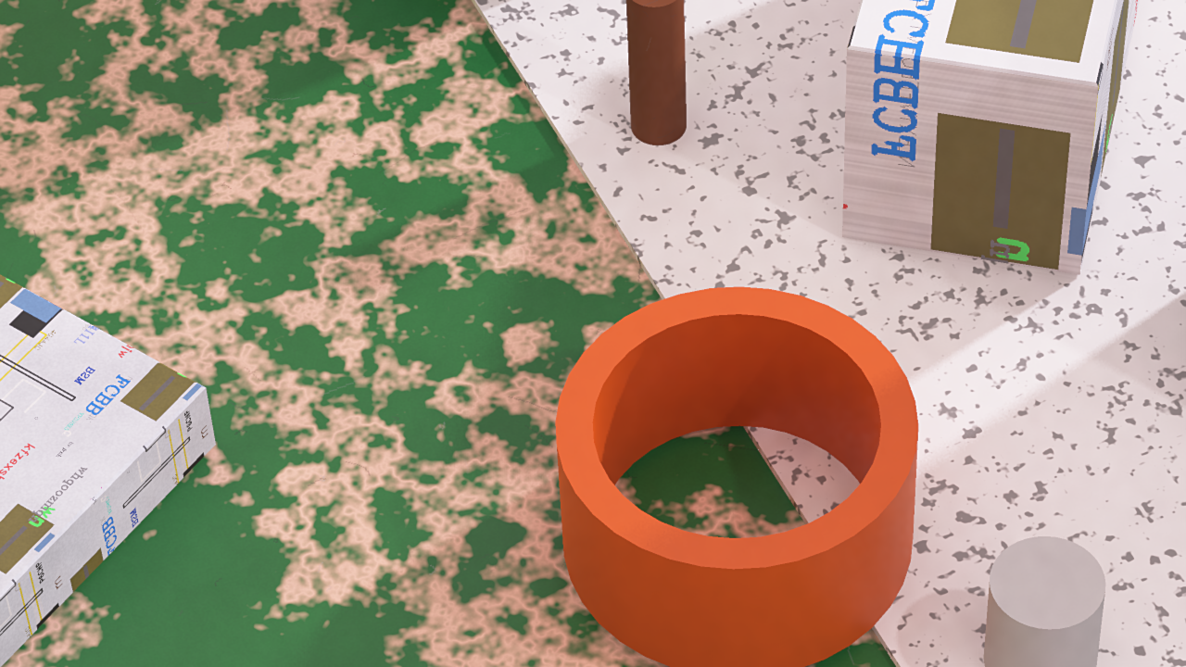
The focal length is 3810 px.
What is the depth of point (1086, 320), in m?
1.085
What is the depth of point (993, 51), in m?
1.045
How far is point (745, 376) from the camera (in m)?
1.048
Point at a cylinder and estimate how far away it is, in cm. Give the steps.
Pixel: (1044, 606)
Endpoints: (987, 599), (1103, 608)
Apparent size = sqrt((1103 - 987)^2 + (608 - 599)^2) = 116 px
True size ≈ 3.0 cm
Depth = focal length * true size / apparent size = 3810 * 3.0 / 116 = 98.5 cm
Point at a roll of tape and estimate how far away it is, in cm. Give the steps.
Pixel: (725, 384)
Endpoints: (559, 476), (915, 476)
Apparent size = 915 - 559 = 356 px
True size ≈ 9.3 cm
Depth = focal length * true size / apparent size = 3810 * 9.3 / 356 = 99.5 cm
